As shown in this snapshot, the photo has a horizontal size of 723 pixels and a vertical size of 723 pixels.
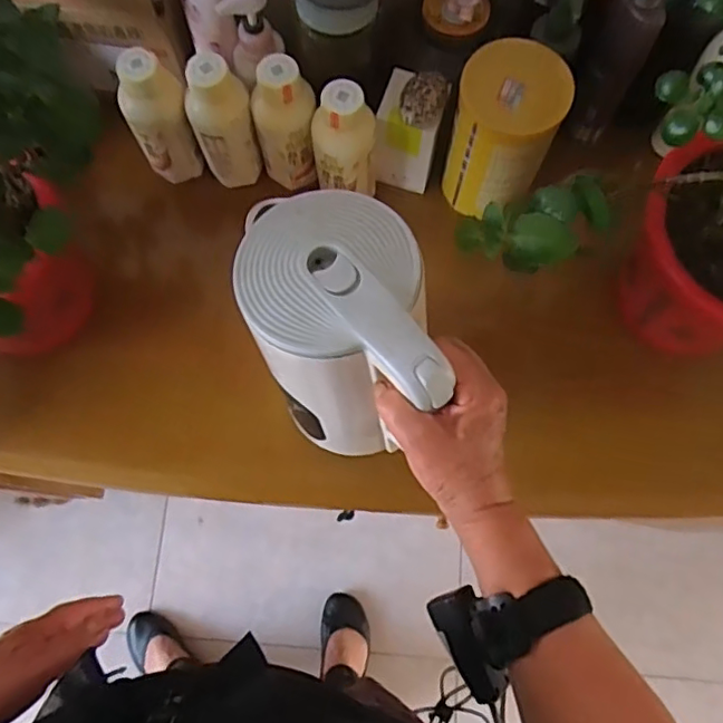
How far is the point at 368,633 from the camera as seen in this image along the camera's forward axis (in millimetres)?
1193

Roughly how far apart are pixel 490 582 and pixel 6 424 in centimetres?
54.6

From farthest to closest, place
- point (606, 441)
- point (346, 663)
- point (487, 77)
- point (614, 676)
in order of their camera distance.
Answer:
point (346, 663) → point (606, 441) → point (487, 77) → point (614, 676)

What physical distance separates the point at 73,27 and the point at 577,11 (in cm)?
48.2

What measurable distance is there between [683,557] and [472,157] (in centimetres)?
95.4

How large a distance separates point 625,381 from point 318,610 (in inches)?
31.59

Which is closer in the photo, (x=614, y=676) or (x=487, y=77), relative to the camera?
(x=614, y=676)

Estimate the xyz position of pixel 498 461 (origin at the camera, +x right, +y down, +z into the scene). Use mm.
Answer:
(90, 65, 414)

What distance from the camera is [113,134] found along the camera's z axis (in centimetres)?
77.5

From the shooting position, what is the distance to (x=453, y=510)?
0.407 meters

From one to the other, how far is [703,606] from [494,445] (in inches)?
40.85

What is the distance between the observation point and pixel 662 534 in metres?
1.207

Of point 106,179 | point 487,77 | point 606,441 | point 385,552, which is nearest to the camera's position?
point 487,77

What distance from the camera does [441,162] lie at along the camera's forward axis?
691 mm

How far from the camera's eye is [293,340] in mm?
417

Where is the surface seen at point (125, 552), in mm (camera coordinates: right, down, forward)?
(-461, 374, 1234)

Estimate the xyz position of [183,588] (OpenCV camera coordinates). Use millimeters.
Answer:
(-343, 438, 1219)

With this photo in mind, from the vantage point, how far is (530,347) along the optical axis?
0.804 meters

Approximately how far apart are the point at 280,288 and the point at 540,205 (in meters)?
0.202

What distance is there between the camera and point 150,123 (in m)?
0.615

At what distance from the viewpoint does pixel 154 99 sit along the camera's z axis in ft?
1.938

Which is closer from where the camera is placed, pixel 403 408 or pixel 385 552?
pixel 403 408

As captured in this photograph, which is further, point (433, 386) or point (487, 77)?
point (487, 77)
